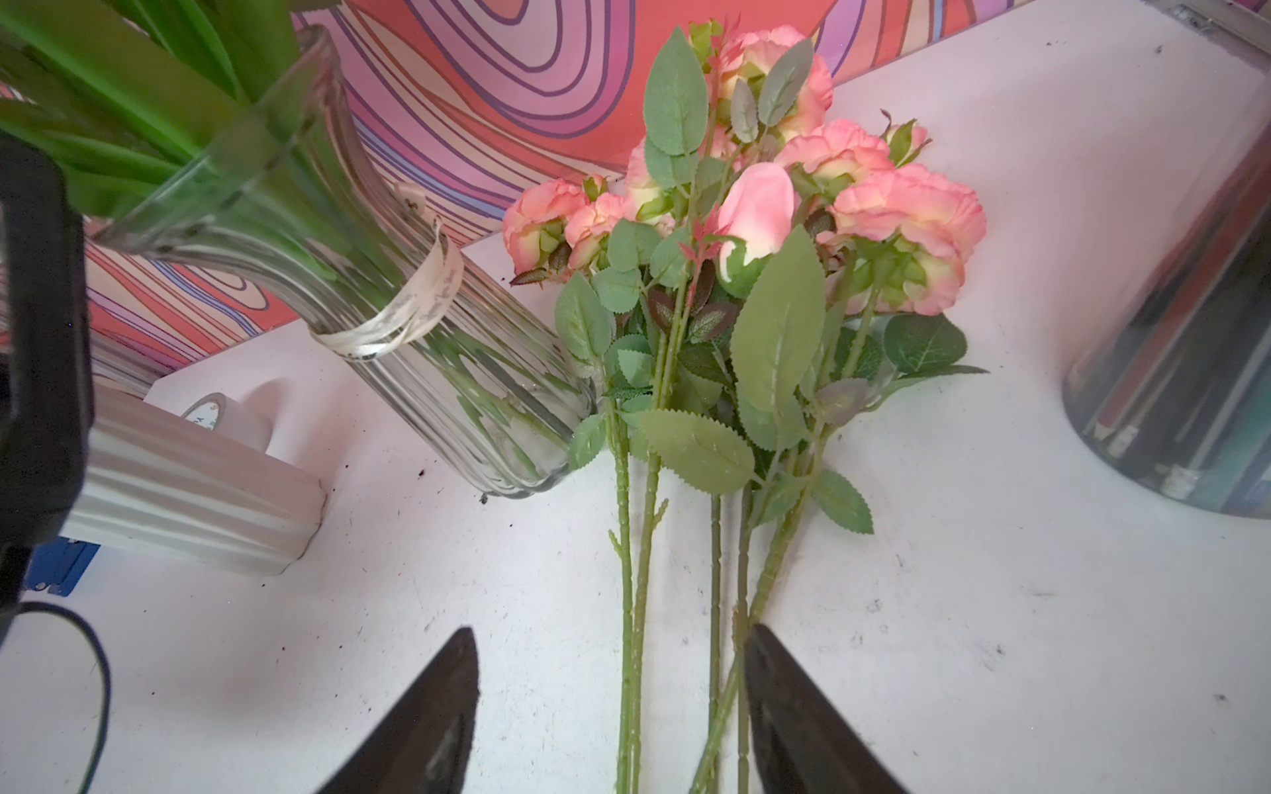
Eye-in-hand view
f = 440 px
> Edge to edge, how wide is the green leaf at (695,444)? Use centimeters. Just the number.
2.9
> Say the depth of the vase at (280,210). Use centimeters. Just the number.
14.3
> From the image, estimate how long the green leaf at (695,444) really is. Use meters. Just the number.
0.057
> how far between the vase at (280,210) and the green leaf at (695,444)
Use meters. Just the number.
0.176
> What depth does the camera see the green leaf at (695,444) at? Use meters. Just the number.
0.206
